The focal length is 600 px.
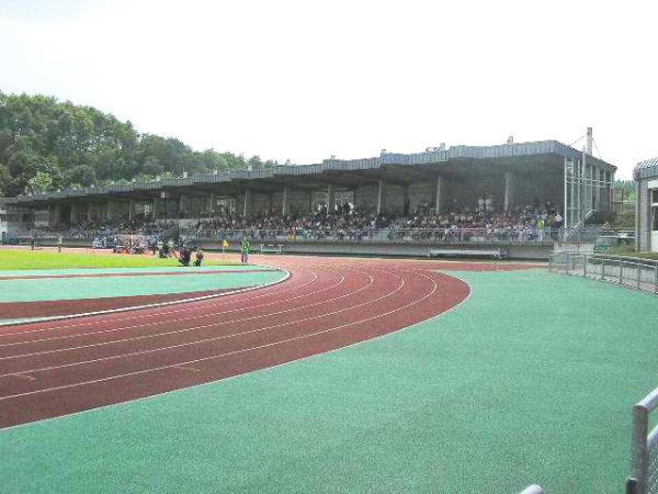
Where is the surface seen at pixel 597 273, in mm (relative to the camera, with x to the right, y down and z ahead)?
(10320, 1034, 23125)

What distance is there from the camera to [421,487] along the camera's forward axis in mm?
4473

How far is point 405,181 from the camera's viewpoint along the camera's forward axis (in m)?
50.2

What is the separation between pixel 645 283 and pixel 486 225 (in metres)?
21.3

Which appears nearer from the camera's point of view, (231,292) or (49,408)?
(49,408)

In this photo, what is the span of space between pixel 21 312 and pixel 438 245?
101 ft

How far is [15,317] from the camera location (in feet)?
41.7

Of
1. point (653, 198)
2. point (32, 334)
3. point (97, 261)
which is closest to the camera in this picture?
point (32, 334)

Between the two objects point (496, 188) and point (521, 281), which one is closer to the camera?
point (521, 281)

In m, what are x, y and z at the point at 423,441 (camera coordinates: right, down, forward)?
(0.86, 1.76, 5.44)

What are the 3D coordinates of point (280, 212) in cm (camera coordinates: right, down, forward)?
(-491, -347, 6044)

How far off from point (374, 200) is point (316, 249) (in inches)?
308

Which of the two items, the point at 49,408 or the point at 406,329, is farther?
the point at 406,329

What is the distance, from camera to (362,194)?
177 ft

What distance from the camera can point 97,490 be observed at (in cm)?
439

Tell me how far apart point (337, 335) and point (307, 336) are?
567 millimetres

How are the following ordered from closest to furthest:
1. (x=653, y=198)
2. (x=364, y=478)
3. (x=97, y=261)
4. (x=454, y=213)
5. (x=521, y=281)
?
1. (x=364, y=478)
2. (x=521, y=281)
3. (x=653, y=198)
4. (x=97, y=261)
5. (x=454, y=213)

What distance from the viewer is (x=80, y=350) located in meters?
9.67

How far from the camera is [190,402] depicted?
6.81m

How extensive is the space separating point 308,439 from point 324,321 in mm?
7417

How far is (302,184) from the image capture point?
5616 cm

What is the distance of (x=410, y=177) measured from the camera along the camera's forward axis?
4819cm

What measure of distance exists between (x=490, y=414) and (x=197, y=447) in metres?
3.00
